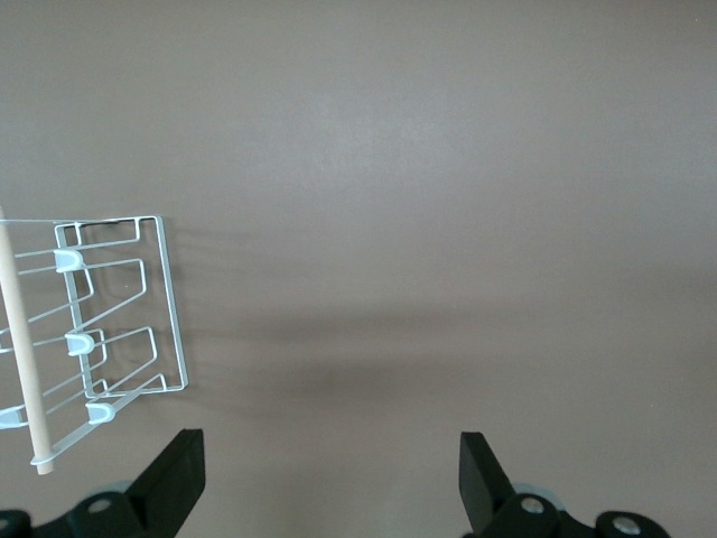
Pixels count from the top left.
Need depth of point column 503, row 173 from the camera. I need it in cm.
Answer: 53.3
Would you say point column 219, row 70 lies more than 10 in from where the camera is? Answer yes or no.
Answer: Yes.
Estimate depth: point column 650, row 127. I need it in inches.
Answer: 20.6
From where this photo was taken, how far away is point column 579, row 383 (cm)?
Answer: 56.9
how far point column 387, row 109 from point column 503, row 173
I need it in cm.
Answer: 16.3
